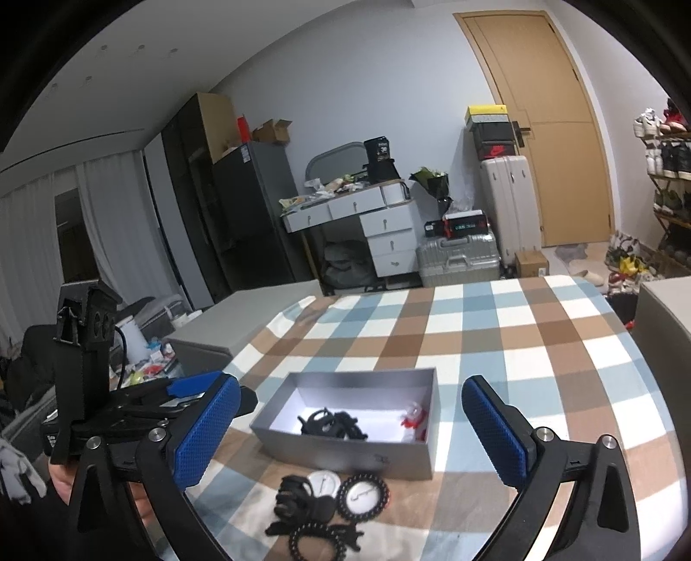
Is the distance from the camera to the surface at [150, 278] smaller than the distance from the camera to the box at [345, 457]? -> no
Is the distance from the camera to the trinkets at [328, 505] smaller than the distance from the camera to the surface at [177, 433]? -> no
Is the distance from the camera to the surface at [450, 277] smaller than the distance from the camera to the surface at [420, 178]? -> yes
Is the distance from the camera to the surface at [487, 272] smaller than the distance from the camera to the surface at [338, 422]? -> no
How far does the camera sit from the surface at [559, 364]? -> approx. 25.8 cm
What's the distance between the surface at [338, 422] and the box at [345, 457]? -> approx. 6.2 cm
